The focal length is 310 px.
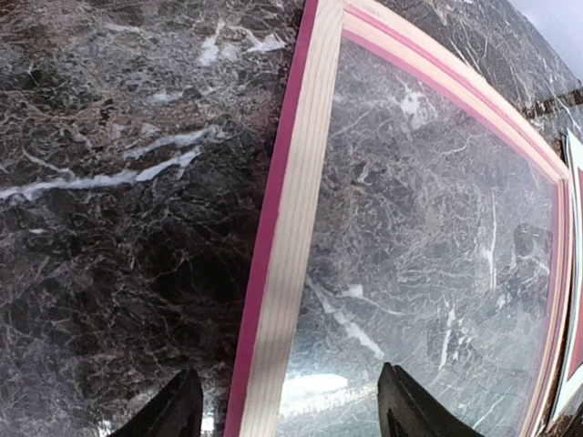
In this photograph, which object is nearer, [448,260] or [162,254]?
[162,254]

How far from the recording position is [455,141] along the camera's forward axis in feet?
0.586

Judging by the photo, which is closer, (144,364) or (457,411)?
(144,364)

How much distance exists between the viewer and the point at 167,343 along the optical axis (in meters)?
0.108

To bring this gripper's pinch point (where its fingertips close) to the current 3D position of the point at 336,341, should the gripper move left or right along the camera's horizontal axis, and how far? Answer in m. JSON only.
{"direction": "right", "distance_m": 0.022}

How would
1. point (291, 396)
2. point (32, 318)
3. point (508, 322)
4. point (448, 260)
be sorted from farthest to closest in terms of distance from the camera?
point (508, 322)
point (448, 260)
point (291, 396)
point (32, 318)

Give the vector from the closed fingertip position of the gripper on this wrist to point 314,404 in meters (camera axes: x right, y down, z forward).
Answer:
(0.012, 0.033, 0.037)

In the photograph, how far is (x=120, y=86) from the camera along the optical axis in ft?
0.350

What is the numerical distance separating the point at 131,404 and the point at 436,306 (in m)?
0.164

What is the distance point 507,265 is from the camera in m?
0.198

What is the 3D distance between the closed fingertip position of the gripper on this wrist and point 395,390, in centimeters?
3.4

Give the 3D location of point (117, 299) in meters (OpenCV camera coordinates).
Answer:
(-0.062, 0.030, 0.102)

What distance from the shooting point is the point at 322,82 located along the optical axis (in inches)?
5.28

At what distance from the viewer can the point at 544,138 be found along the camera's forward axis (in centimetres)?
25.5

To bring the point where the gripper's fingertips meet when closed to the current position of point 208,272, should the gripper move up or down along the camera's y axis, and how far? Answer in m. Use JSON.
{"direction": "up", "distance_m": 0.034}

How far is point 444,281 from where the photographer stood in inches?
6.52

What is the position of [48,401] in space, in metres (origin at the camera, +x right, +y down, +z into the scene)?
(-0.095, 0.073, 0.086)

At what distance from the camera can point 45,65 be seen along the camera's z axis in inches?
3.67

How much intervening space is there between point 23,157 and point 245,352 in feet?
0.387

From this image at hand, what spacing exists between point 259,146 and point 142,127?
0.159 ft

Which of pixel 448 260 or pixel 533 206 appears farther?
pixel 533 206

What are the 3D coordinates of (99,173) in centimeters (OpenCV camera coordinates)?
(-6.9, -1.7, 10.3)

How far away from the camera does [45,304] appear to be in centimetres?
9.1

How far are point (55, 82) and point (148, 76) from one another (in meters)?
0.041

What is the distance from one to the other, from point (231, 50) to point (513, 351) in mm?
302

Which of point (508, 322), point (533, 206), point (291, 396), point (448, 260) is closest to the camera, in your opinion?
point (291, 396)

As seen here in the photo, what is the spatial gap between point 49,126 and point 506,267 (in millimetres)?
292
